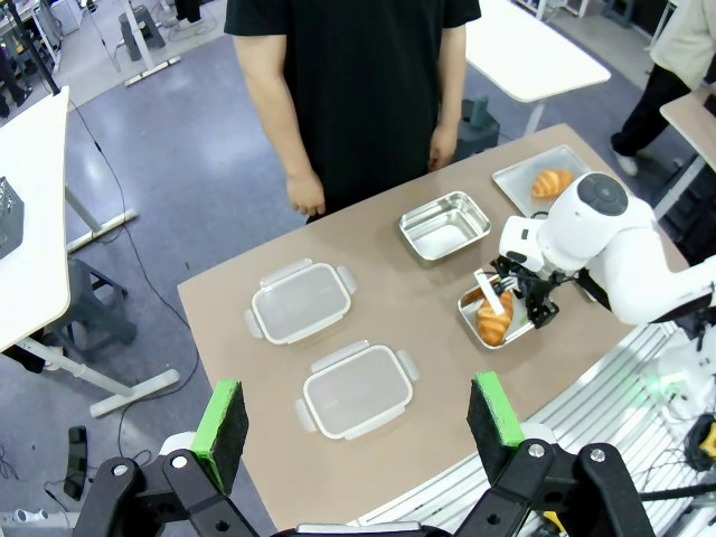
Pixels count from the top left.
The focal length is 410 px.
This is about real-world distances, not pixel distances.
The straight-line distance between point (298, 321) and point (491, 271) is 42.8 centimeters.
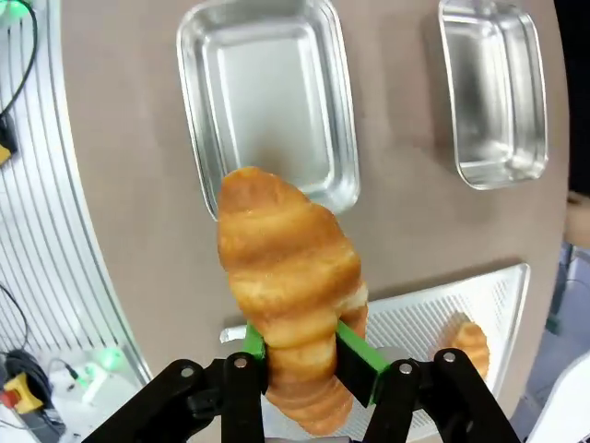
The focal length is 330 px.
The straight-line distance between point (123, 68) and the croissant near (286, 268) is 28.0 centimeters.
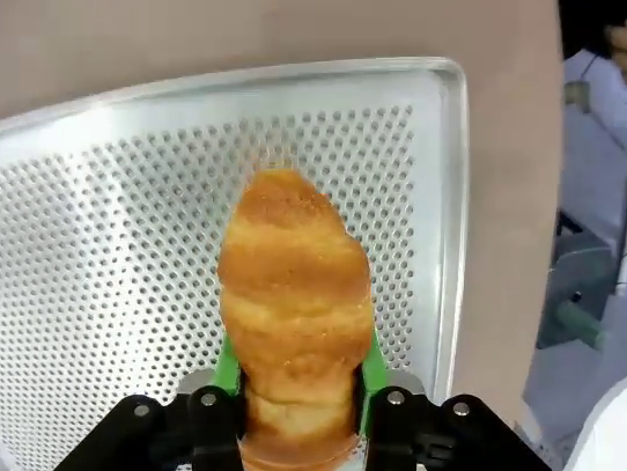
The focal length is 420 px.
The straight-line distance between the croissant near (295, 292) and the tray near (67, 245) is 17.7 centimeters.
